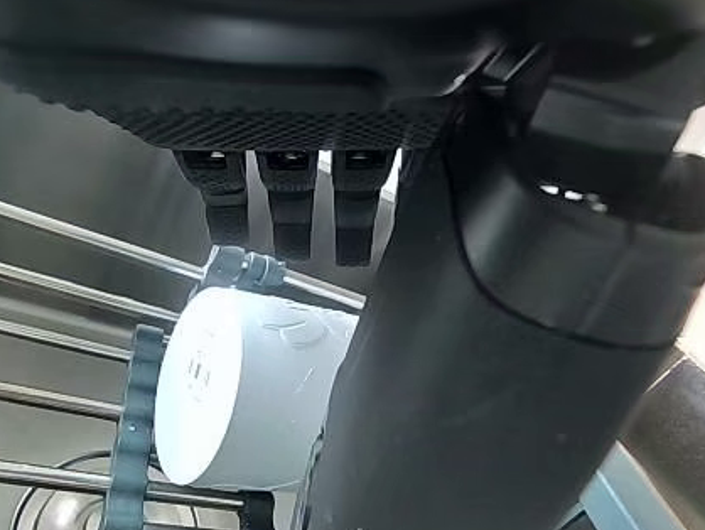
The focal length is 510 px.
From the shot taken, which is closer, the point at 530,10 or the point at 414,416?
the point at 530,10

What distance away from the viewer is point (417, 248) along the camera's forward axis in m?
0.068

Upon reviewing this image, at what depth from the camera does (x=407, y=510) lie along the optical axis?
0.079m

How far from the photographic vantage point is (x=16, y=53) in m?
0.050

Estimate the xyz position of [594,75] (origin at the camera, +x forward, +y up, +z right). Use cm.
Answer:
(5.6, 2.1, 2.6)

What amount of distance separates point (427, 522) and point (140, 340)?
212 millimetres

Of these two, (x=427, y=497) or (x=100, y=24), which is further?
(x=427, y=497)

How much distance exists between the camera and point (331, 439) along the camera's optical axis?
0.089m

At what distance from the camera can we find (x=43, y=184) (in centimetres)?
30.1

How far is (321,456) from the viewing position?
0.096 metres

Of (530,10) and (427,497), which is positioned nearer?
(530,10)

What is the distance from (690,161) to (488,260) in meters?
0.028

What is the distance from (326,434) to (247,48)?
2.66 inches

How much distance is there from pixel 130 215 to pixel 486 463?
0.307 meters

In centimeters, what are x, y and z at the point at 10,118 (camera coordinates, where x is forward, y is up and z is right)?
(27.8, 8.3, -19.4)

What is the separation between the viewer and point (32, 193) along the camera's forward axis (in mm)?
301

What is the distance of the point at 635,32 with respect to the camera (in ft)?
0.174

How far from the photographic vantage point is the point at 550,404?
0.065 metres

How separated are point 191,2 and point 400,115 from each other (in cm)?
3.4

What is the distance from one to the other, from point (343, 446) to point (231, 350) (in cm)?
9.3

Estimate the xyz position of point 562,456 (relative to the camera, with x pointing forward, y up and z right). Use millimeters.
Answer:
(70, -25, 27)
